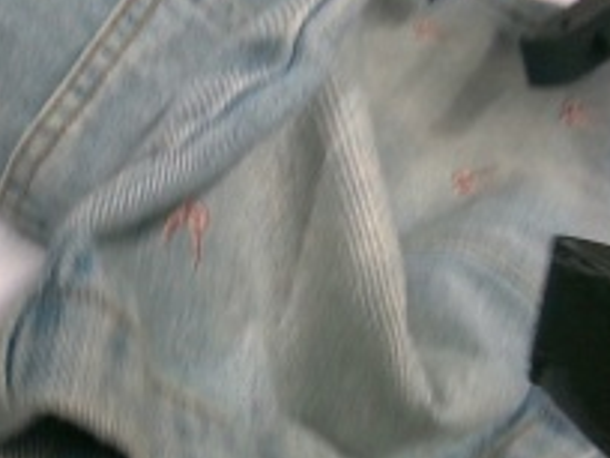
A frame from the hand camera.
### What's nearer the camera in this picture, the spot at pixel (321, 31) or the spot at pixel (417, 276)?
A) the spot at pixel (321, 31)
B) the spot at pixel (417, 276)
A)

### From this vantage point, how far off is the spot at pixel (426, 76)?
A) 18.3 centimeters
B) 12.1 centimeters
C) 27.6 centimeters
C)

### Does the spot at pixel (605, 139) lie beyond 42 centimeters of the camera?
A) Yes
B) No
B)

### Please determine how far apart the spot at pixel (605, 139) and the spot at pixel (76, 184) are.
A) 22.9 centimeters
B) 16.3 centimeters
A)

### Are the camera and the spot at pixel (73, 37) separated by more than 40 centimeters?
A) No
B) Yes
A)

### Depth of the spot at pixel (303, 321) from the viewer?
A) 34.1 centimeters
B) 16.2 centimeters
B)

